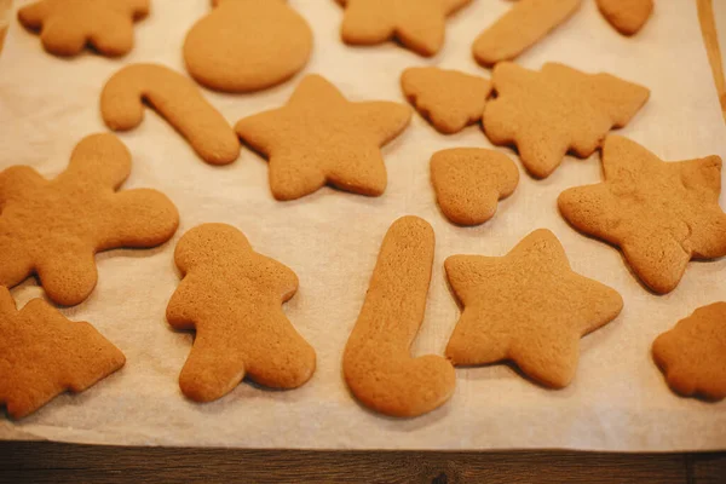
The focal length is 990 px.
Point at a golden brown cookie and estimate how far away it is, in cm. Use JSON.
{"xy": [398, 328], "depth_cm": 42.5}
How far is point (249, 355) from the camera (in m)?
0.419
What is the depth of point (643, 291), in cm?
44.5
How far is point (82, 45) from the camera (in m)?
0.535
